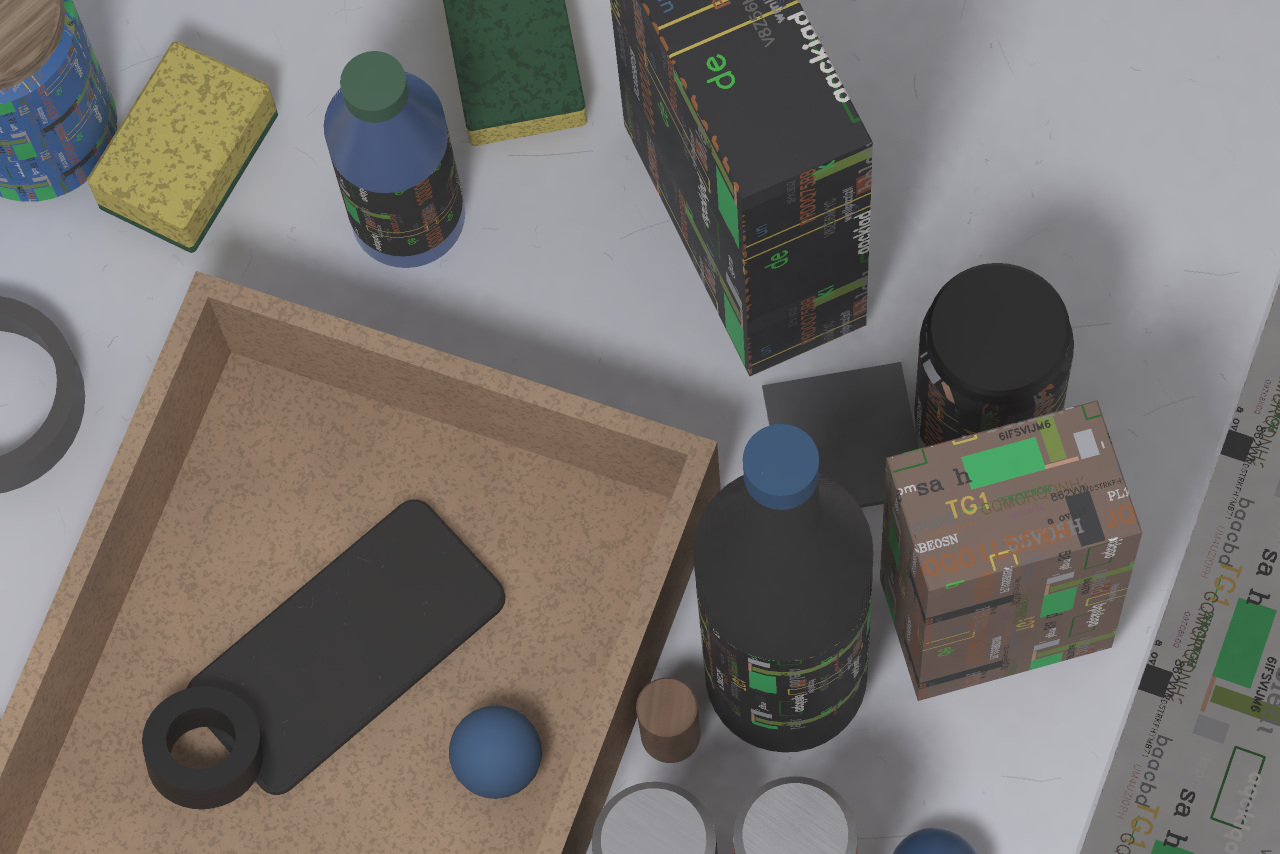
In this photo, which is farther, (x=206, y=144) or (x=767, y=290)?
(x=206, y=144)

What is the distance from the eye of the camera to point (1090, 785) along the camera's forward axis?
1704mm

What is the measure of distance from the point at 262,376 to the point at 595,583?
0.195 m

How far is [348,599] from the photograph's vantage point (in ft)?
5.705

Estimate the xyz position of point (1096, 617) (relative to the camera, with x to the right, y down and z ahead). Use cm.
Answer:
(20.7, 8.6, 166.9)

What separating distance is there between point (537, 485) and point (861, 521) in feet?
0.845

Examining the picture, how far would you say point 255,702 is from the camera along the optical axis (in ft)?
5.655

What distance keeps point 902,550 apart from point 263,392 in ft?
1.148

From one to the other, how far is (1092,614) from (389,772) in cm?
33.4

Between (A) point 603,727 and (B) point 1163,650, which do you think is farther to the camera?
(B) point 1163,650

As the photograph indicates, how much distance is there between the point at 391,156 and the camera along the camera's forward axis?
5.573ft

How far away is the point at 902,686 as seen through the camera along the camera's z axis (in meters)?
1.724

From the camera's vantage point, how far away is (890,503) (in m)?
1.612

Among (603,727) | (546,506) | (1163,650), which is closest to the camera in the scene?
(603,727)

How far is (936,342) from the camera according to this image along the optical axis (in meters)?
1.660

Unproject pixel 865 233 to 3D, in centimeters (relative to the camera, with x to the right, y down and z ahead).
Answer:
(10.3, -8.8, 167.7)

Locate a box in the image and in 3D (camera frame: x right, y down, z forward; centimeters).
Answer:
(1007,549), at (15.6, 5.2, 156.4)

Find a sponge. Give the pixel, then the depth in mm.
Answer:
(183, 146), 1798 mm

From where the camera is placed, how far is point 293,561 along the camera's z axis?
1755mm
